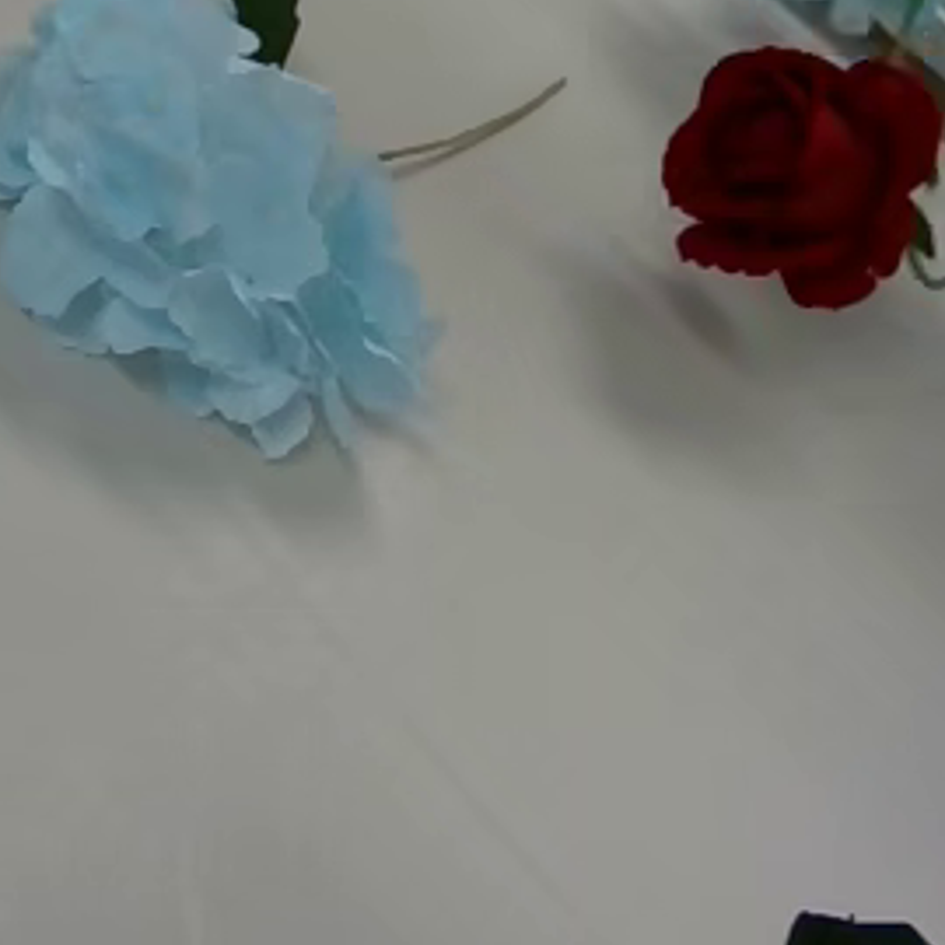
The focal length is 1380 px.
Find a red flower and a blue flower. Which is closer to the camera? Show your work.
Red flower: pixel (831, 183), depth ≈ 44.0 cm
Blue flower: pixel (141, 166), depth ≈ 36.3 cm
Depths: 36.3 < 44.0
Closer to the camera: blue flower
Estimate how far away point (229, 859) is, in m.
0.318
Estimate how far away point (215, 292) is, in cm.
36.6
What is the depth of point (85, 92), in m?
0.373
